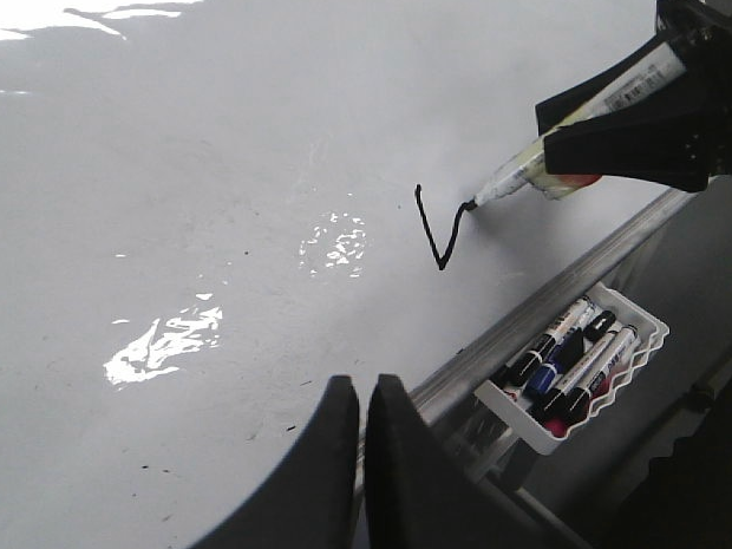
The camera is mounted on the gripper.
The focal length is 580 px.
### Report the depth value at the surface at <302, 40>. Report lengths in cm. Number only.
25.5

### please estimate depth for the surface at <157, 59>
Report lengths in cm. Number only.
21.6

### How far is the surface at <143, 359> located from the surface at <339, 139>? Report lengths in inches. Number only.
5.0

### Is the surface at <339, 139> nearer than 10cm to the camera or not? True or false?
False

